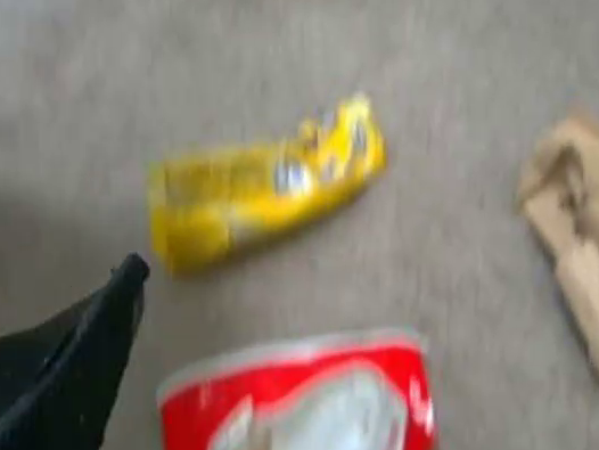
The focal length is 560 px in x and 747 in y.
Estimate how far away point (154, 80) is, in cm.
46.6
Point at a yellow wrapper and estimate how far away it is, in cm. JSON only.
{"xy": [218, 203], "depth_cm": 35.9}
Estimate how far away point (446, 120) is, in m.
0.46
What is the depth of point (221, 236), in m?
0.35
